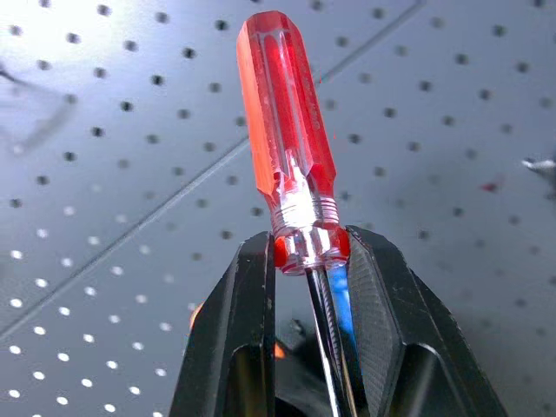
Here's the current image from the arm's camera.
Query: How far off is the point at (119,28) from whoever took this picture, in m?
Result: 0.223
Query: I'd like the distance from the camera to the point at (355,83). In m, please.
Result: 0.219
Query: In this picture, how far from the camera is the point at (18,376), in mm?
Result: 276
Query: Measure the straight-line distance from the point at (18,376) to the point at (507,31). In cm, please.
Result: 43.7
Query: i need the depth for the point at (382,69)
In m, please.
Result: 0.217
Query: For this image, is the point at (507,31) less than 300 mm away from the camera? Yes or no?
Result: Yes
